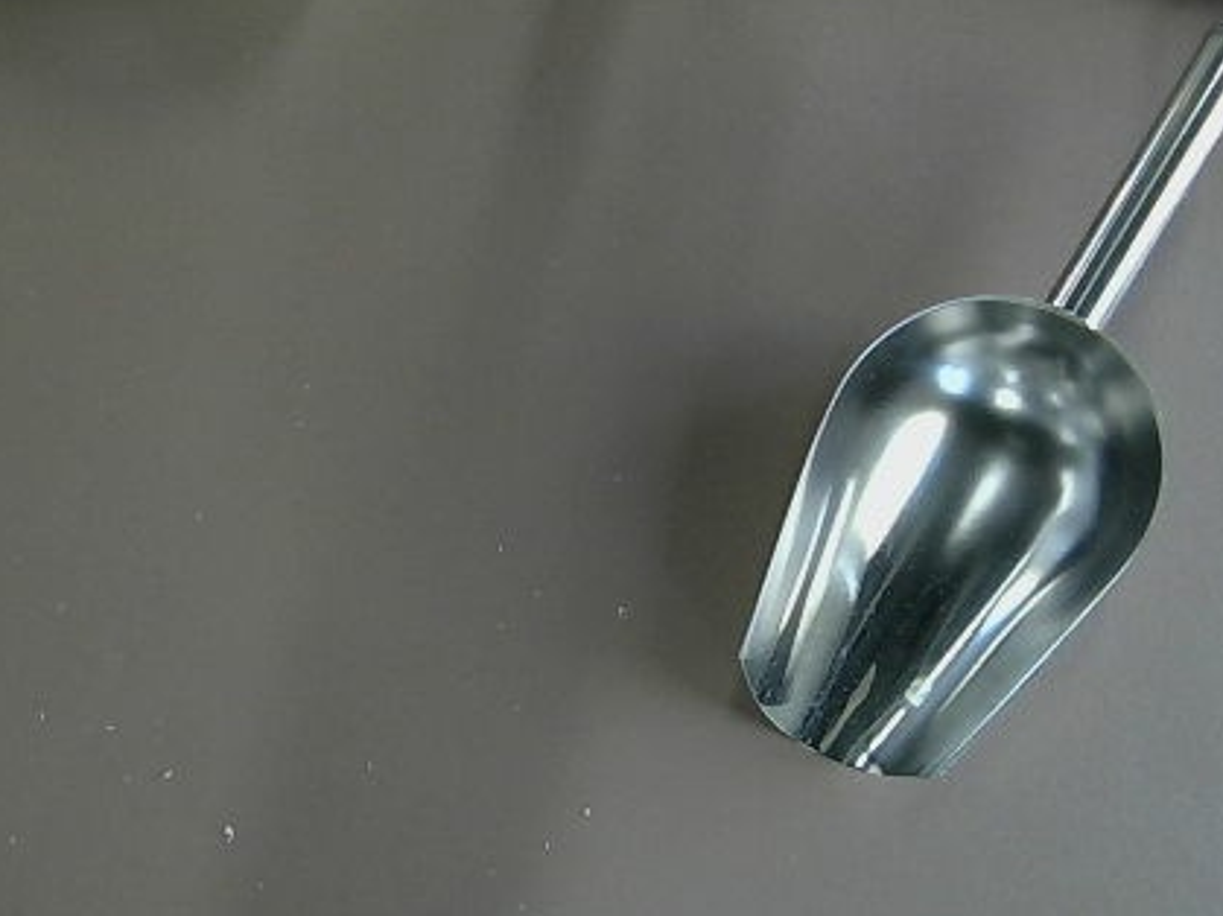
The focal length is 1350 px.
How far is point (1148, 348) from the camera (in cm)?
43.4
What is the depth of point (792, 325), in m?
0.439
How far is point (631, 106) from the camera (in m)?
0.449
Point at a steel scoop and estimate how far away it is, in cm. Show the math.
Pixel: (958, 538)
Edge pixels: (841, 760), (1194, 53)
Apparent size = sqrt((1194 - 841)**2 + (760 - 53)**2) = 790 px
Real size ~ 26.0 cm
Depth = focal length * real size / apparent size = 1350 * 26.0 / 790 = 44.4 cm
